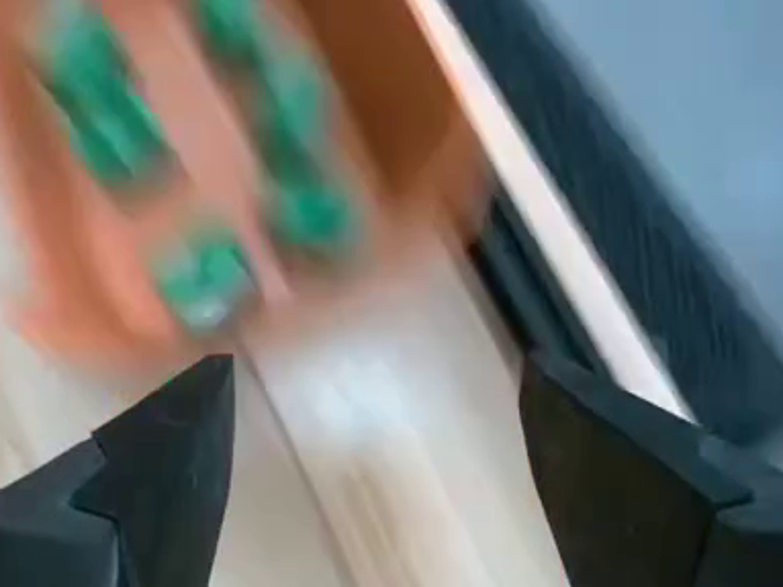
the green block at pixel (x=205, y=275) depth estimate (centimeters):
24.5
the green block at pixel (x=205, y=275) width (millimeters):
34
